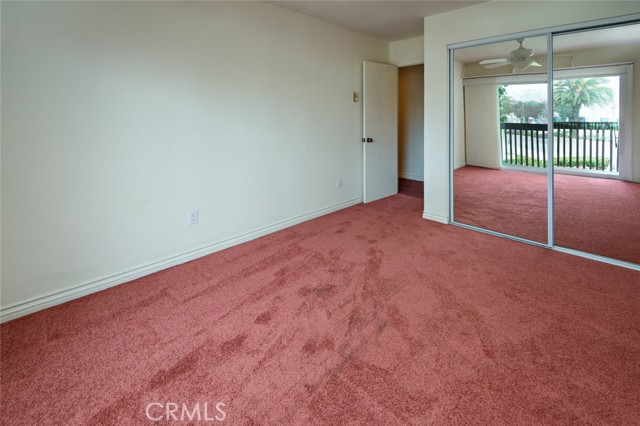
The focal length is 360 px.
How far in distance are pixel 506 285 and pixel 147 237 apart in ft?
9.22

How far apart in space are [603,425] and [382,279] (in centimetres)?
152

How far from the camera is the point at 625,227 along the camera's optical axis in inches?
121

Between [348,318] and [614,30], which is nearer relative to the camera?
[348,318]

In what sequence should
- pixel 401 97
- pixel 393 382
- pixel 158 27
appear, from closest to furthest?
pixel 393 382, pixel 158 27, pixel 401 97

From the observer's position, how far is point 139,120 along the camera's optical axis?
273cm

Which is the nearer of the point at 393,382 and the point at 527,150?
the point at 393,382

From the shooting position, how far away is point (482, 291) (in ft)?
8.34

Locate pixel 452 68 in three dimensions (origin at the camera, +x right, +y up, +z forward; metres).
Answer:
(1.45, 1.59, 3.92)

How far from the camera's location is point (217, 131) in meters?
3.27

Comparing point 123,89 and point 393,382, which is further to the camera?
point 123,89

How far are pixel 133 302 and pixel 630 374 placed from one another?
290 centimetres

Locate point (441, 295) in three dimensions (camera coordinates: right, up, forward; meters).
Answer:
(0.85, -0.58, 2.50)

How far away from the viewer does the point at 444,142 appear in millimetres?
4098

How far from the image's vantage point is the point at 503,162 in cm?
367

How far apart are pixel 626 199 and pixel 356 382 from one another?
2.93m

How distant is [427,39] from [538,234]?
8.02ft

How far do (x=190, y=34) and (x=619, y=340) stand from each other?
3616 millimetres

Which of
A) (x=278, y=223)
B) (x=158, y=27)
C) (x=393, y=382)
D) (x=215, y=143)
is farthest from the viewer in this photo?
(x=278, y=223)

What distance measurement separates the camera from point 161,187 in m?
2.94

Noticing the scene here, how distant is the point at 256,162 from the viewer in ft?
12.0

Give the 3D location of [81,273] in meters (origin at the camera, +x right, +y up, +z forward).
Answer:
(-1.72, -0.44, 2.58)

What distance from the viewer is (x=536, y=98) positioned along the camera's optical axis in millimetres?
3311
